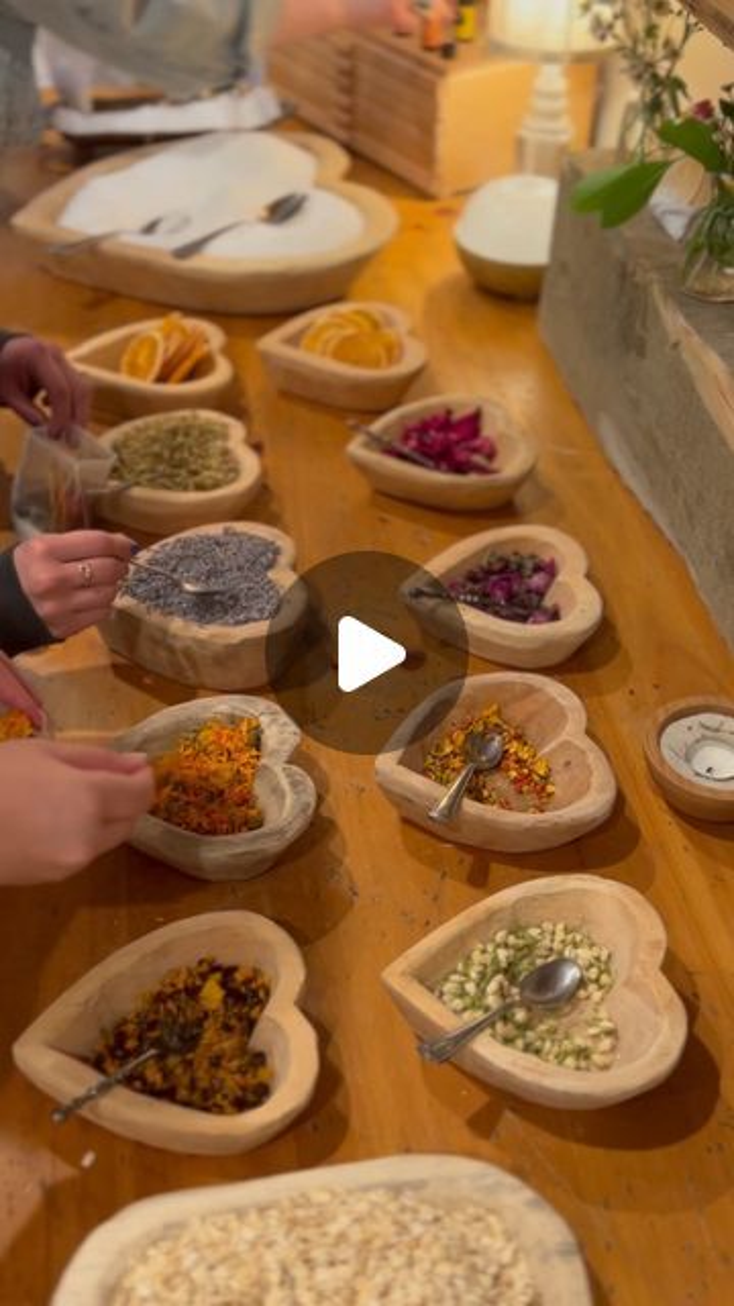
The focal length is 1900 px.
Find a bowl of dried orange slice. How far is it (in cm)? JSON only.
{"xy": [155, 368], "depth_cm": 192.9}
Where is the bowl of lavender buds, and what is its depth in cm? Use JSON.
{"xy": [211, 607], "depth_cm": 163.4}
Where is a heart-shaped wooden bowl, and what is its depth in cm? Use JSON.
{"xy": [213, 272], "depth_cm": 207.8}
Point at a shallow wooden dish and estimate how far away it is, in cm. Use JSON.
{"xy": [398, 1174], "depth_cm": 127.6}
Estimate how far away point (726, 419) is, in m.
1.67
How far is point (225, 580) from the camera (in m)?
1.65
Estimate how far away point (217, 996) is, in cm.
136.0
